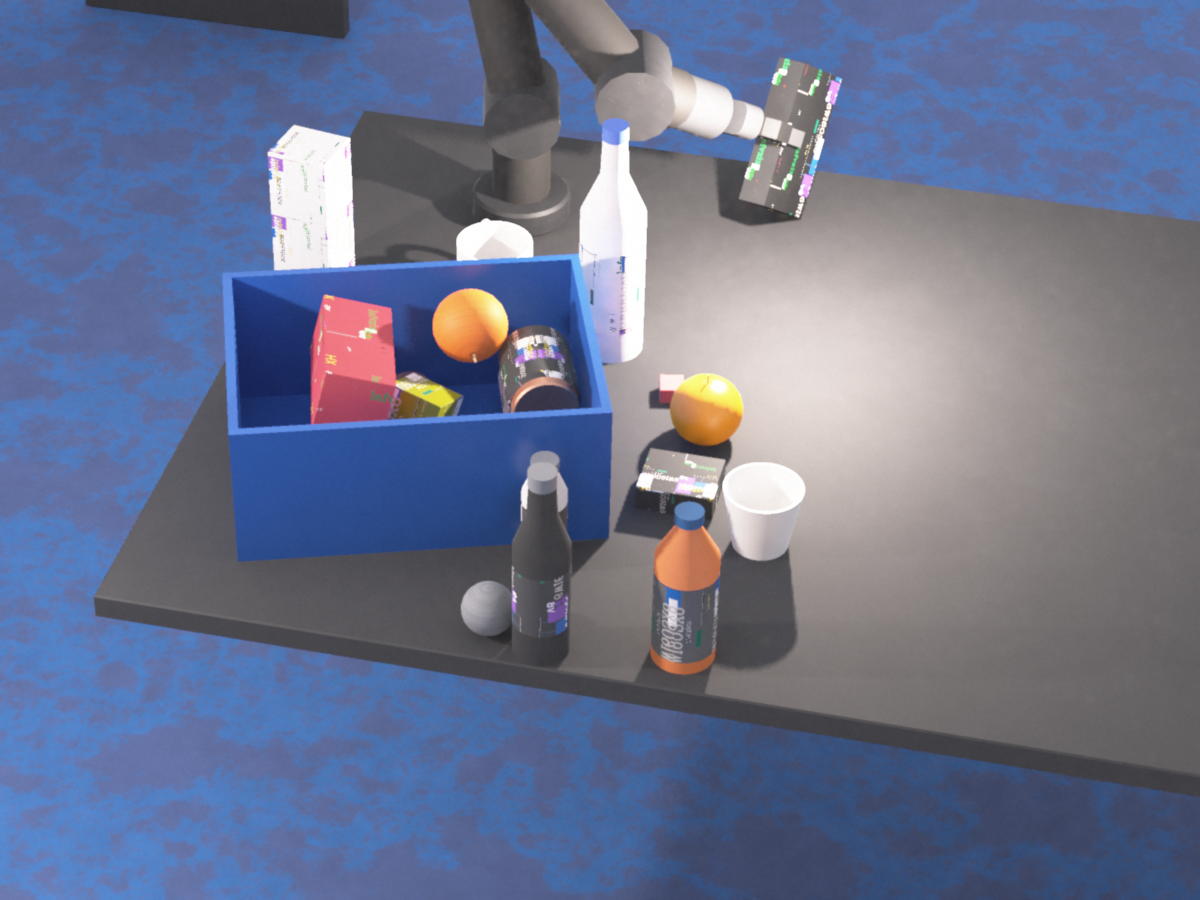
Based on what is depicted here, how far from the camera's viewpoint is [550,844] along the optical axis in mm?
3767

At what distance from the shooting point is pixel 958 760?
12.814 feet

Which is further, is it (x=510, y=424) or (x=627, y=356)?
(x=627, y=356)

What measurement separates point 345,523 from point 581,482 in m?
0.255

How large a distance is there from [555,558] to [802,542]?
0.364 m

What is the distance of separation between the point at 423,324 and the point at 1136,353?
2.781 feet

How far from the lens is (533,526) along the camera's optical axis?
9.520 feet

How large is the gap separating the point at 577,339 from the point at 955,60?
2.302 meters

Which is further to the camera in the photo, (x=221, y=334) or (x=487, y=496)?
(x=221, y=334)

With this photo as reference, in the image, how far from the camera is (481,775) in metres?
3.865

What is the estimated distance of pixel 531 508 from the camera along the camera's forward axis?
2.893 m

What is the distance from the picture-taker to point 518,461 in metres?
3.084

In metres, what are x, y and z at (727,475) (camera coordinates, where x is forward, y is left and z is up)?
(3.132, -0.137, -0.027)

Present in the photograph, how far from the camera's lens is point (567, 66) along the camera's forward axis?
5343 millimetres

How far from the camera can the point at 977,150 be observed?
5139 mm

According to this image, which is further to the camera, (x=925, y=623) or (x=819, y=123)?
(x=819, y=123)

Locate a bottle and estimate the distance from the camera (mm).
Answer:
[614, 250], 3324 mm

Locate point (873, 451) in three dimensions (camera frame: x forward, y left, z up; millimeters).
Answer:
(3295, -309, -2)
